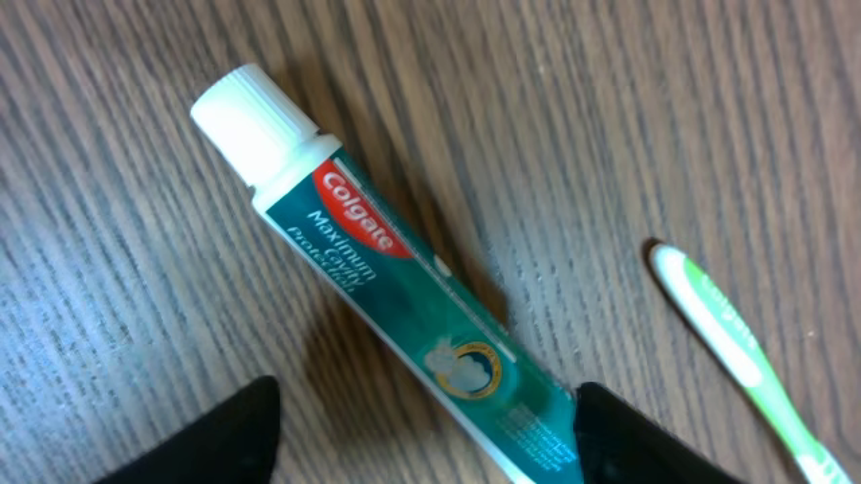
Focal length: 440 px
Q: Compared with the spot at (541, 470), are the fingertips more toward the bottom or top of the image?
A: top
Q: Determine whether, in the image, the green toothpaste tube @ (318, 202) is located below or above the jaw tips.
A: above
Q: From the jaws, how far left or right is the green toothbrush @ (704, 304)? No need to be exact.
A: 3 inches to the right
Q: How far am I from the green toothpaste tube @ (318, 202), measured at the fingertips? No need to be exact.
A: 2 inches
